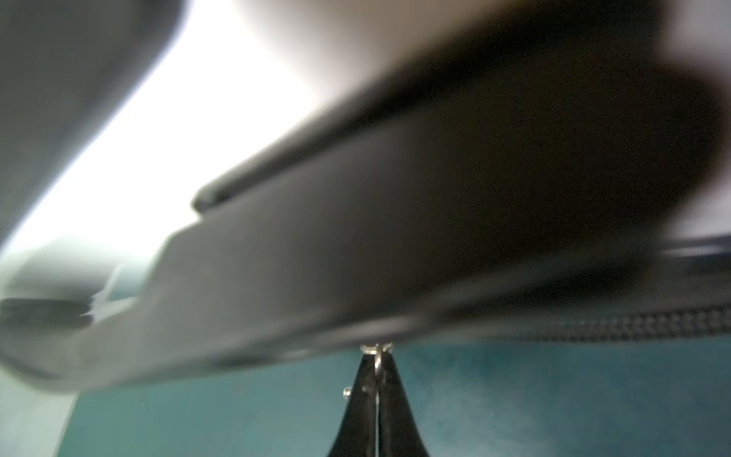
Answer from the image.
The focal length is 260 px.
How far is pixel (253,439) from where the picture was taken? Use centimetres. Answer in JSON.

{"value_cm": 23.8}

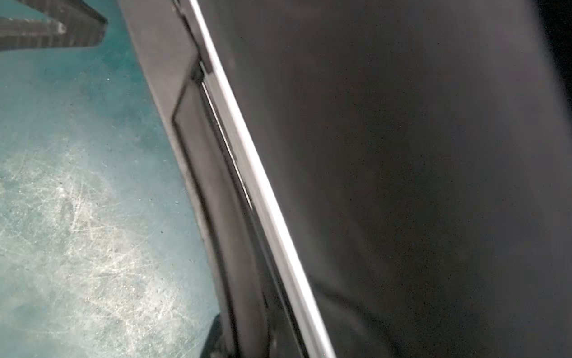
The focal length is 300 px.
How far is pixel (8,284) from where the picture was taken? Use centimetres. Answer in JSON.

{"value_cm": 20.4}

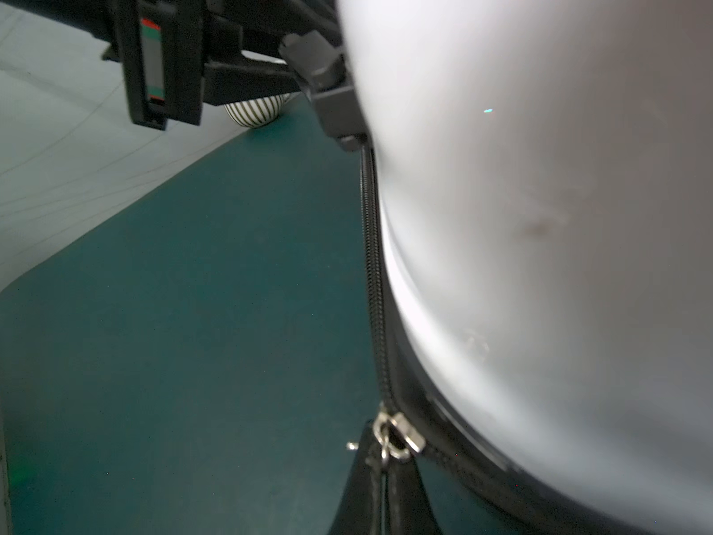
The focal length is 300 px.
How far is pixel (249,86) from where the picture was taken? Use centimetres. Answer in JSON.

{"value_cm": 15.1}

